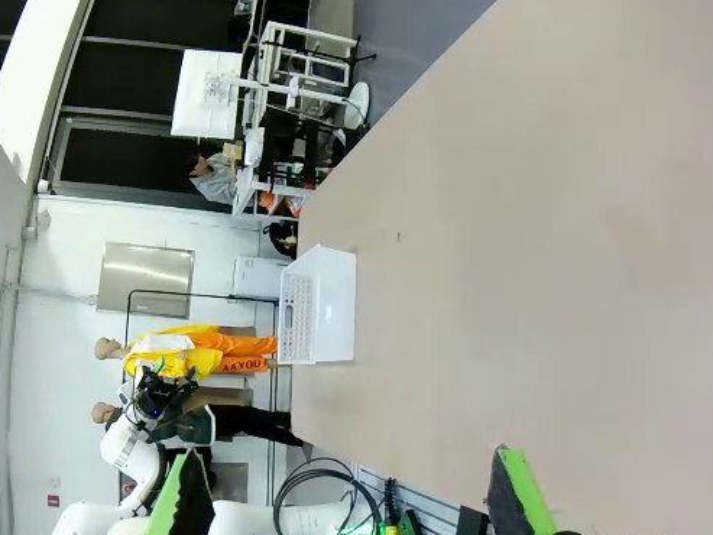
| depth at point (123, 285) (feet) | 13.7 |
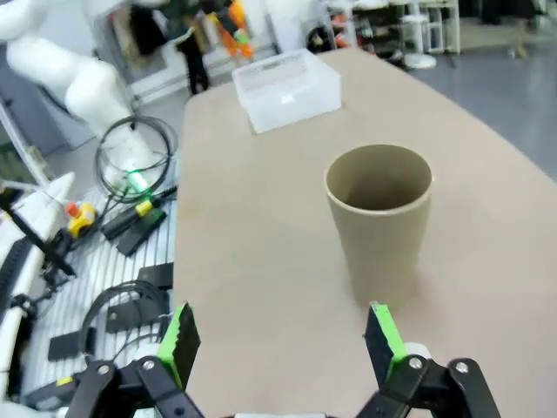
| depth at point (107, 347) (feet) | 1.7 |
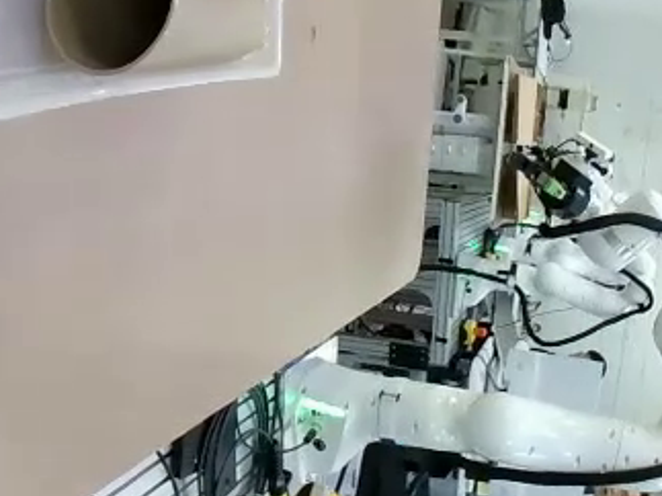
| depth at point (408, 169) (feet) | 3.8 |
